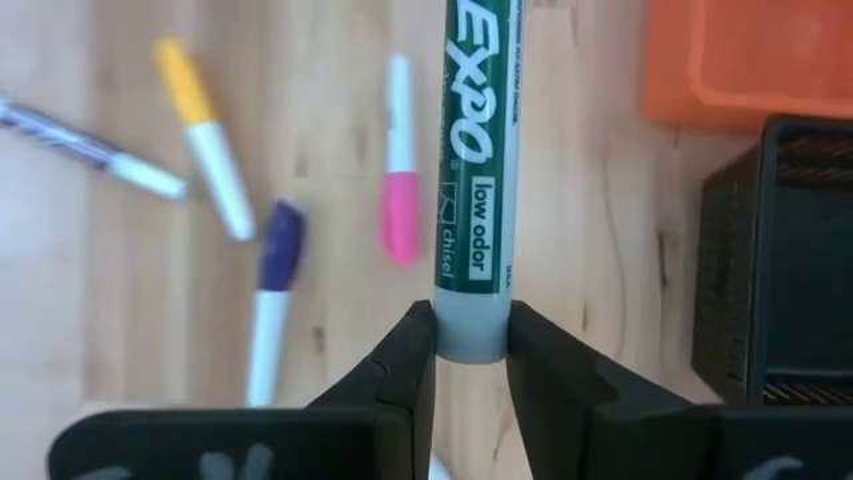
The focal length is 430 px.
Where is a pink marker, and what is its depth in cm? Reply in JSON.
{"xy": [401, 192], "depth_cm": 17.9}
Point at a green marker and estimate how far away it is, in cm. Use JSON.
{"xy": [475, 232], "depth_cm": 9.1}
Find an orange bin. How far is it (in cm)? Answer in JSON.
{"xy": [751, 58], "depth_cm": 19.2}
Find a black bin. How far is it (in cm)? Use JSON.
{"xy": [789, 220], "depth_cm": 19.1}
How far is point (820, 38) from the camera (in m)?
0.192
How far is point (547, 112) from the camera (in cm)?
19.1
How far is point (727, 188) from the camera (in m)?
0.165
